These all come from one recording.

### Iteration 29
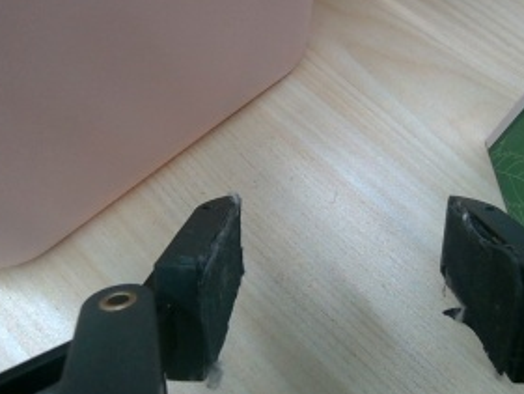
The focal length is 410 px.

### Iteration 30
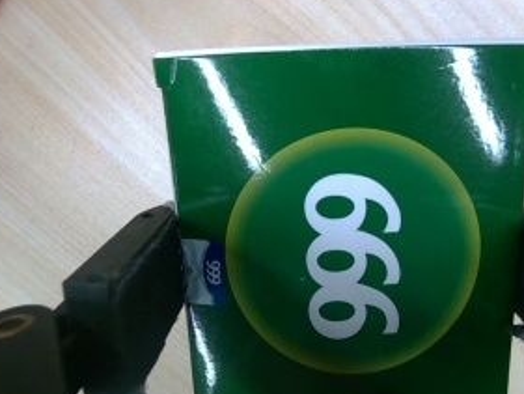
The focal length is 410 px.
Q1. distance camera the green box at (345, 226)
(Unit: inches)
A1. 3.2 inches

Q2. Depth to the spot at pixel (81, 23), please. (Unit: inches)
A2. 6.1 inches

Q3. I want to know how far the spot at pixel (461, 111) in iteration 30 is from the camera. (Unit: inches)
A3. 2.9 inches

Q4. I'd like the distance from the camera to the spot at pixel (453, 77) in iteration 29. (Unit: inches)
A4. 6.6 inches

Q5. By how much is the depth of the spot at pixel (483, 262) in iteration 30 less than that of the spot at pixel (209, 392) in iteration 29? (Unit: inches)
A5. 1.5 inches

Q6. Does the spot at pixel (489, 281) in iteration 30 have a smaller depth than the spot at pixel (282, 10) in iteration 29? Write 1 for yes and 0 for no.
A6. 1

